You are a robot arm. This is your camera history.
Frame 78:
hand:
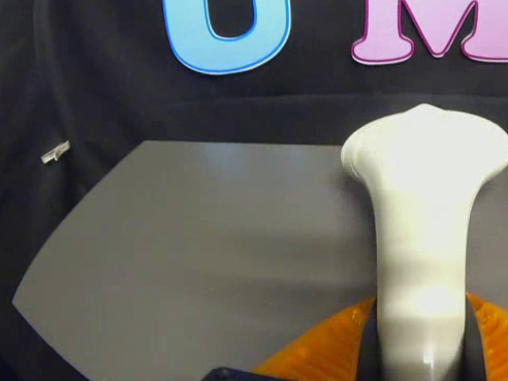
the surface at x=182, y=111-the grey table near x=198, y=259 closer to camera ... grey table near x=198, y=259
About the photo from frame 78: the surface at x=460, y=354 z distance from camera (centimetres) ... 9.3
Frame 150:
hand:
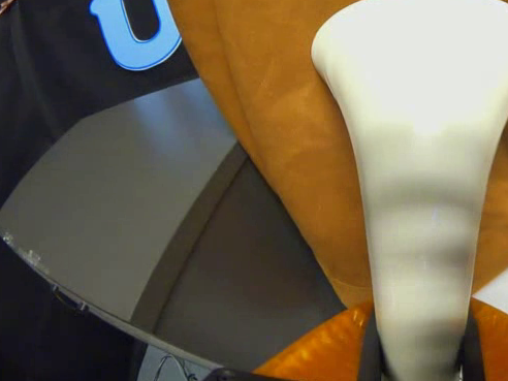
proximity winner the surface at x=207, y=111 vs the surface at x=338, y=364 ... surface at x=338, y=364
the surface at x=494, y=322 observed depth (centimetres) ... 9.3
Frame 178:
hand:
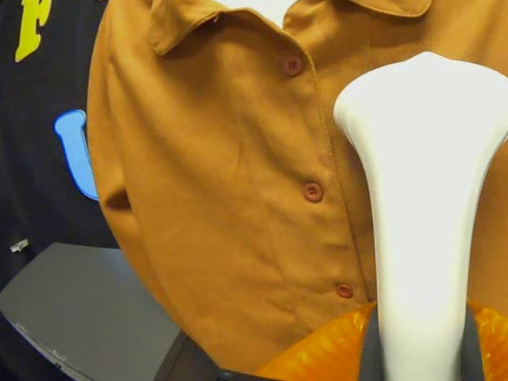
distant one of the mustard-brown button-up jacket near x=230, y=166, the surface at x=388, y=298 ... mustard-brown button-up jacket near x=230, y=166
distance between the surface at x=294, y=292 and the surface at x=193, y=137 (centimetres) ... 16.9
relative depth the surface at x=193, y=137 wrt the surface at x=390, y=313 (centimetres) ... 16.1
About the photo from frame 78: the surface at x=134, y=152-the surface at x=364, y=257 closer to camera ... surface at x=364, y=257
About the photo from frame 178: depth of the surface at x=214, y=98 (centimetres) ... 25.4
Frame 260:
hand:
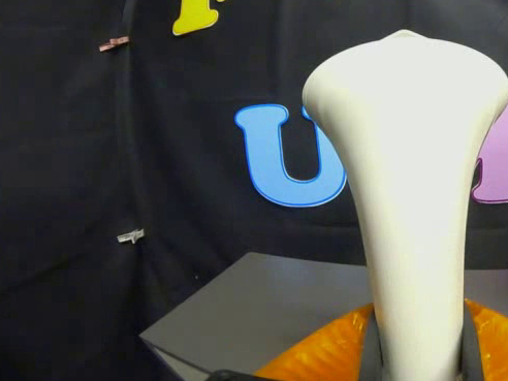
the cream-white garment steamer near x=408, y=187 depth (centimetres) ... 10.2
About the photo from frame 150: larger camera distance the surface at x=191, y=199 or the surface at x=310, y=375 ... surface at x=191, y=199
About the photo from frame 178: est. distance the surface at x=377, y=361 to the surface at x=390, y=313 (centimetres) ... 2.3
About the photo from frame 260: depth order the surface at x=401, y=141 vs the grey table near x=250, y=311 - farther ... grey table near x=250, y=311
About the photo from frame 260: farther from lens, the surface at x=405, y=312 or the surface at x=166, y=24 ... surface at x=166, y=24
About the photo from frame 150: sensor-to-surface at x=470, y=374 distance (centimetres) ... 7.1
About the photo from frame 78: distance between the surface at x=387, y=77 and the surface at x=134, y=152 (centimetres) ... 48.3
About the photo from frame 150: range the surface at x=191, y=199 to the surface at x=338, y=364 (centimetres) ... 12.7
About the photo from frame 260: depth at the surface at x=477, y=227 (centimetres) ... 72.7
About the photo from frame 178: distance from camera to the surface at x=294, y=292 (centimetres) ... 28.8
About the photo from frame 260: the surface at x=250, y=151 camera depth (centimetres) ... 97.3
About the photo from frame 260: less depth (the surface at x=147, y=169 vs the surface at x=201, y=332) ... surface at x=201, y=332
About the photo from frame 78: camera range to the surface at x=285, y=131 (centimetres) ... 74.3
